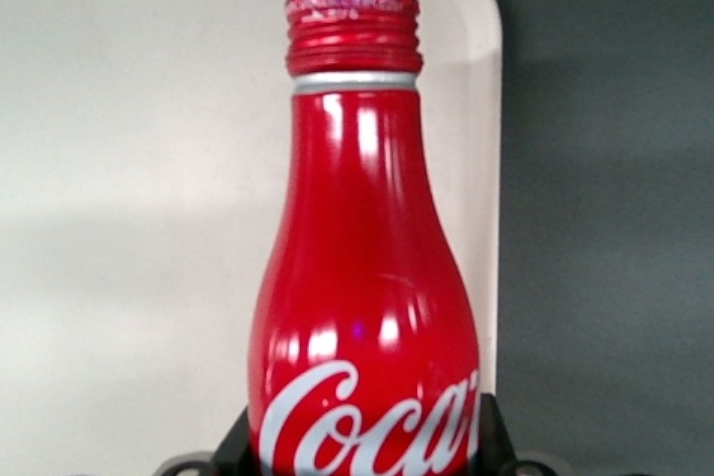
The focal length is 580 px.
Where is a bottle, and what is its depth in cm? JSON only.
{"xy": [363, 357], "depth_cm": 10.2}
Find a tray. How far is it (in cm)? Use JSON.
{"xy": [103, 86], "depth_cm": 20.1}
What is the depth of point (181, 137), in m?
0.203
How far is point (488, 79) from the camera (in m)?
0.192
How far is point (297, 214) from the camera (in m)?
0.110
